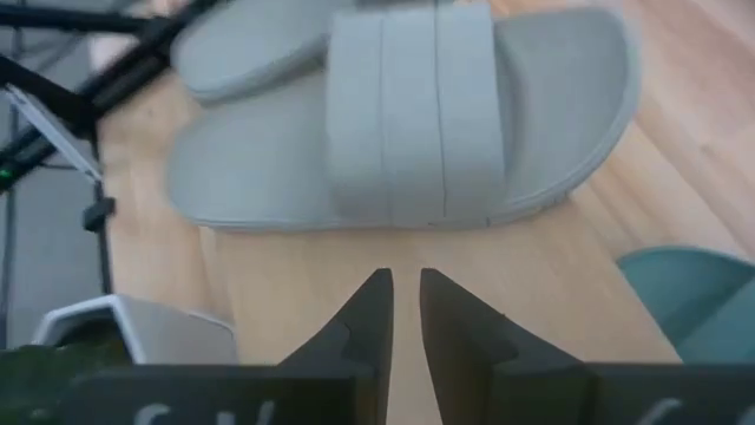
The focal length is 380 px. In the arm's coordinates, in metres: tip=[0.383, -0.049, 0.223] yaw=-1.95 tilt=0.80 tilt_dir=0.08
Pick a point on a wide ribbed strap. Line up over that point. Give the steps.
Wide ribbed strap: pixel (407, 118)
Spot straight below the gripper: (505, 324)
Gap right in the image: about -0.006 m
Gap up in the image: about 0.067 m
Image right, in the arm's axes = (cos(yaw), sin(yaw)) = (cos(-1.95), sin(-1.95)) = (-0.370, -0.929)
Image up, in the arm's axes = (-sin(yaw), cos(yaw)) = (0.929, -0.370)
Move = gap right * image right + gap up * image up = -0.006 * (-0.370, -0.929) + 0.067 * (0.929, -0.370) = (0.064, -0.019) m
Target = tip + move = (0.383, -0.049) + (0.064, -0.019) = (0.447, -0.068) m
Distance to move = sqrt(0.064^2 + (-0.019)^2) = 0.067 m
Lined up already (within 0.02 m)? 0.067 >= 0.02, so no
